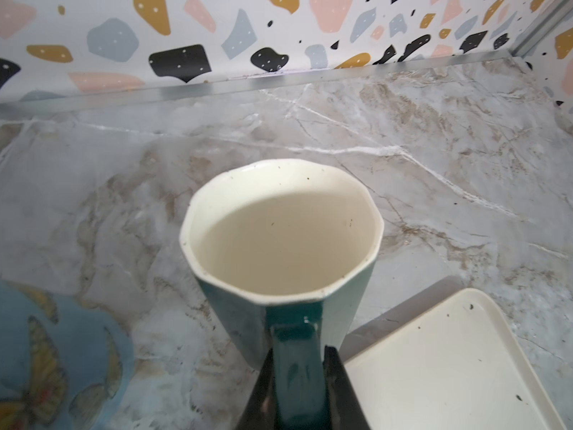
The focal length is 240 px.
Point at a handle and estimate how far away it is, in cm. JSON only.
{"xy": [298, 364], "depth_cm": 7.0}
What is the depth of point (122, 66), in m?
0.232
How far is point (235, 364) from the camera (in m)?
0.179
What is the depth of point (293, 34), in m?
0.282
